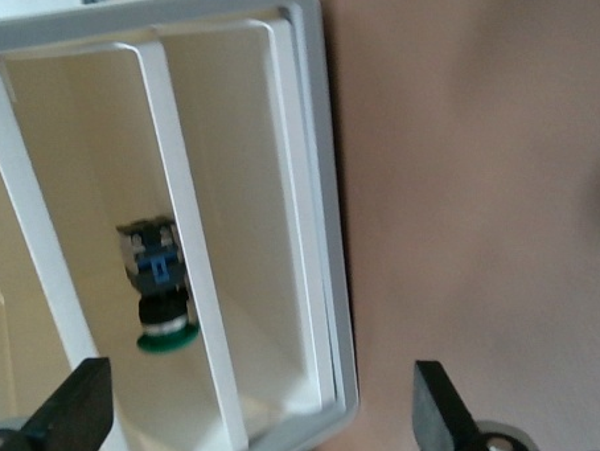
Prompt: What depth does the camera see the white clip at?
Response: No white clip in view, so I can't say.

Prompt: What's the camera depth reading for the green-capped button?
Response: It's 30.8 centimeters away.

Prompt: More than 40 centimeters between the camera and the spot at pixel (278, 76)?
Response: no

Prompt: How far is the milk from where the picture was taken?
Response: I can't find the milk in this picture.

